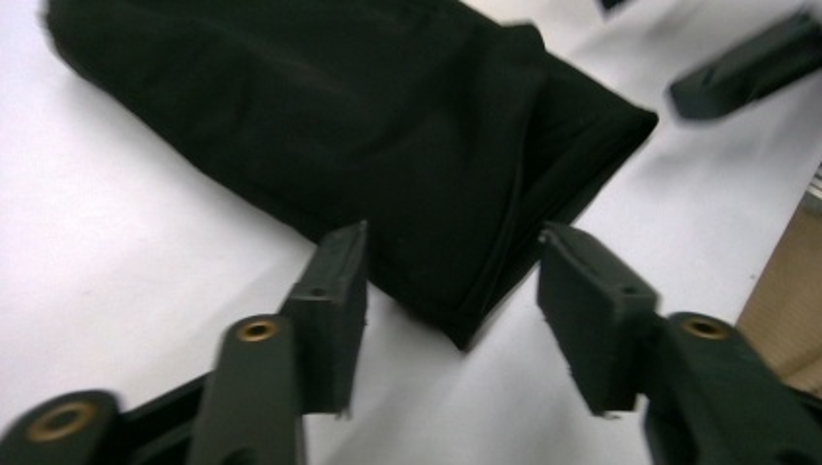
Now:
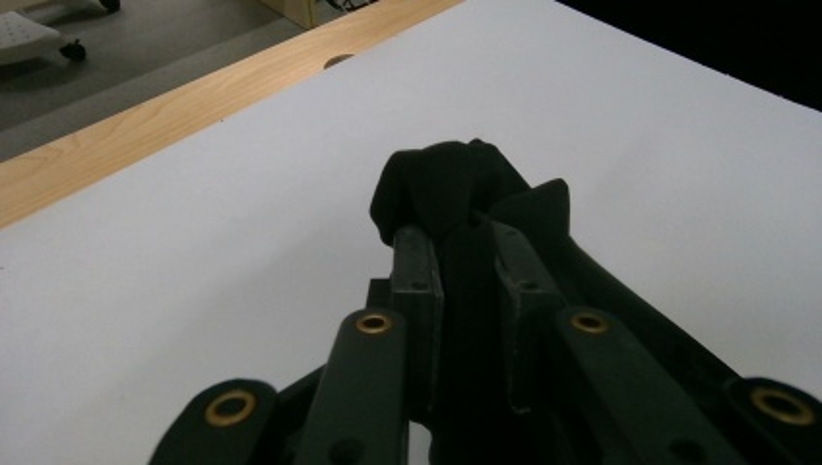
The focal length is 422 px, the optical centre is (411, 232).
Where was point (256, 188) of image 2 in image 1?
out of view
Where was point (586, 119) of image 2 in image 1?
out of view
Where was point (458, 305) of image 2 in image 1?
moved
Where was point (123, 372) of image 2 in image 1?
out of view
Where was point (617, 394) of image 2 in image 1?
on the gripper
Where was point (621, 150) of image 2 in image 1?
out of view
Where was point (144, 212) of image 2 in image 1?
out of view
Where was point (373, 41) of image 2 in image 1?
out of view
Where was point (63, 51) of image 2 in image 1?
out of view
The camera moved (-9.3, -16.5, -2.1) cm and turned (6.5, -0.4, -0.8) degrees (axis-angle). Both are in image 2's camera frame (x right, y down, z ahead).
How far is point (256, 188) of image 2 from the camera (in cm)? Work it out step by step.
Match in image 1: out of view, so can't triangulate
Estimated depth ~ 30.0 cm
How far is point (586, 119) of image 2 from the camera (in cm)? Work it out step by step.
Match in image 1: out of view, so can't triangulate
Estimated depth ~ 36.7 cm
